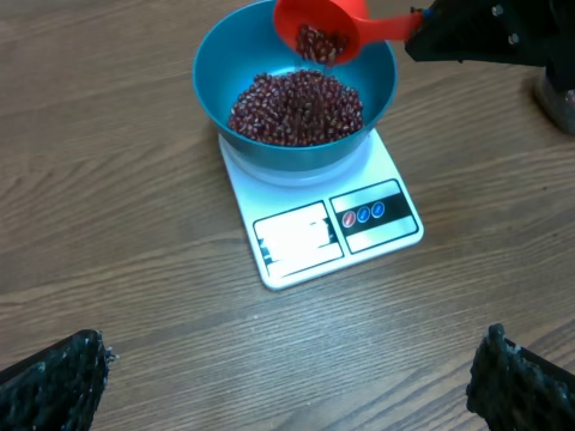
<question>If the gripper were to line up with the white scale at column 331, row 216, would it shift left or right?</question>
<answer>right</answer>
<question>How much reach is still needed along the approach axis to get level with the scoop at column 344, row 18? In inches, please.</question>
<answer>about 8.2 inches</answer>
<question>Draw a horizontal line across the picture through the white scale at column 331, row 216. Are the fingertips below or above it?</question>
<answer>below</answer>
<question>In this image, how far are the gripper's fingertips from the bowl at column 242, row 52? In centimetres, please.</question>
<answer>about 33.7 centimetres</answer>
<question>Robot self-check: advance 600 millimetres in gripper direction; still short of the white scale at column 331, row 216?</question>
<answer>no</answer>
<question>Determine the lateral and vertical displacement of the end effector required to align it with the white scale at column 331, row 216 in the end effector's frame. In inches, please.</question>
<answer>right by 1.2 inches / down by 3.2 inches</answer>
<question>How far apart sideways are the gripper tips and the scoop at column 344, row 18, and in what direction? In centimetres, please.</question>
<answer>right by 3.1 centimetres</answer>
